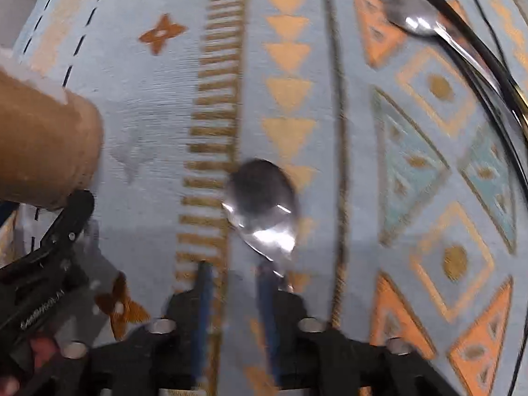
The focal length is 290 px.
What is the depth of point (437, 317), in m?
0.11
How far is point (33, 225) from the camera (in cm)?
20.7
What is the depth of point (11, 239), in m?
0.21
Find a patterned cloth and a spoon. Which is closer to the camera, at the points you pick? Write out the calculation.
Patterned cloth: pixel (223, 32), depth: about 18.0 cm
Spoon: pixel (260, 205), depth: about 15.2 cm
Comparison: 15.2 < 18.0
Answer: spoon
